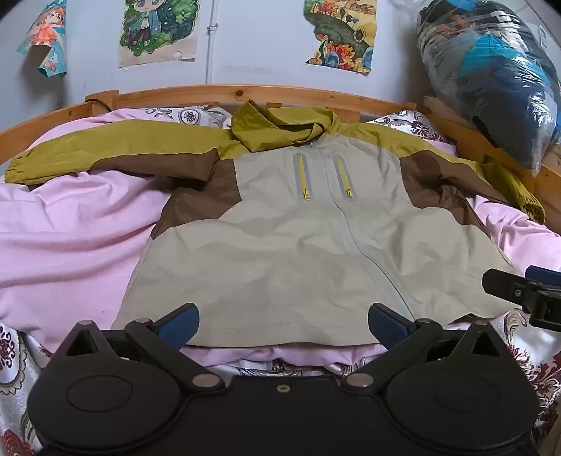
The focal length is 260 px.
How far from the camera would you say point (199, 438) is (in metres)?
0.041

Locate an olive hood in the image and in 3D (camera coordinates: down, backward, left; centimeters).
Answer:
[280,125], at (-28.4, -59.3, 1.4)

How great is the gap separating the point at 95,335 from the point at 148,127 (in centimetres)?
49.4

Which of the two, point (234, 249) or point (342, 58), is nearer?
point (234, 249)

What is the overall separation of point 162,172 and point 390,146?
0.505m

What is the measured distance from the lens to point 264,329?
0.221m

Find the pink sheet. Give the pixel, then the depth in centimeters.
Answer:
(70, 246), 21.7 centimeters

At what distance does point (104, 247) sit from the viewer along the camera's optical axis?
263 millimetres

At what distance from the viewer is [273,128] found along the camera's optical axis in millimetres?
589

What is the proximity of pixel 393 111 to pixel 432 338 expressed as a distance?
0.893 m

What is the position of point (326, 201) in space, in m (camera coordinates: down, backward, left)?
(-0.080, -0.491, -0.075)

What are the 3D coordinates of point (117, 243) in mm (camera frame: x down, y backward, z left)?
(-1, -281, 209)

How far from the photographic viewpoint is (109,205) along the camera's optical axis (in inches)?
11.90

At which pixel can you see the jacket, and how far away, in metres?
(280,239), 0.372 metres

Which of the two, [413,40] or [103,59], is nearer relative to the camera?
[103,59]

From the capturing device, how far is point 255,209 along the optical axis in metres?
0.433

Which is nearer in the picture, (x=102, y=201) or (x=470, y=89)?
(x=102, y=201)

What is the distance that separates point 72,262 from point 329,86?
2.753 ft

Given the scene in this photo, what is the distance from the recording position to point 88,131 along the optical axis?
348 millimetres

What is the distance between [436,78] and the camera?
590mm
